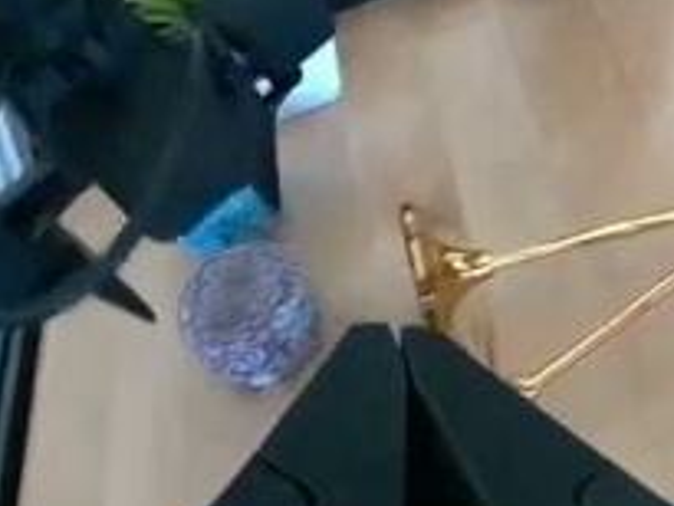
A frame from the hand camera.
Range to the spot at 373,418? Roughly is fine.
3 inches

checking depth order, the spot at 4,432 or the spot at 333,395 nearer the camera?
the spot at 333,395

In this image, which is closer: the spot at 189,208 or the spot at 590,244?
the spot at 189,208

